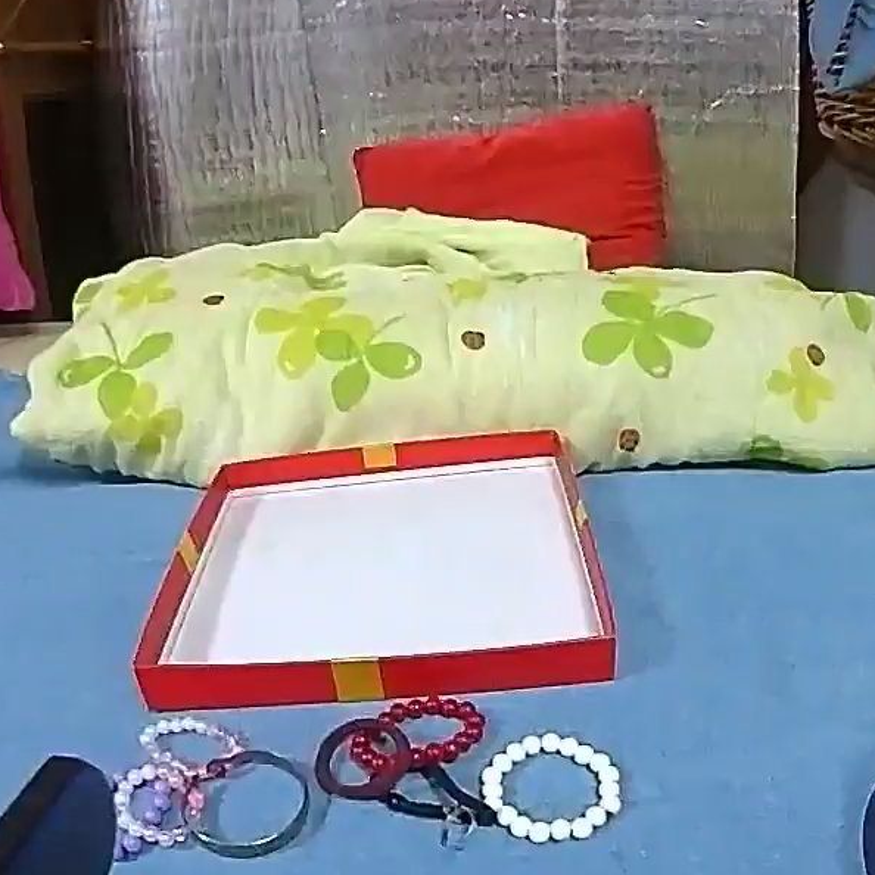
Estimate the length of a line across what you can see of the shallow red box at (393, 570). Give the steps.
Real size ≈ 28.6 cm
Endpoints: (158, 589), (598, 554)
Apparent size = sqrt((598 - 158)^2 + (589 - 554)^2) = 441 px
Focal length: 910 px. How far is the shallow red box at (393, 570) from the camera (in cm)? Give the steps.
Distance = focal length * real size / apparent size = 910 * 28.6 / 441 = 59.0 cm
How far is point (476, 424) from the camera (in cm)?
70.4
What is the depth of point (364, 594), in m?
0.565
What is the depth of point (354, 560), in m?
0.603
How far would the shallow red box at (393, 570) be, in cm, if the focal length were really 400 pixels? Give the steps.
Distance = focal length * real size / apparent size = 400 * 28.6 / 441 = 25.9 cm
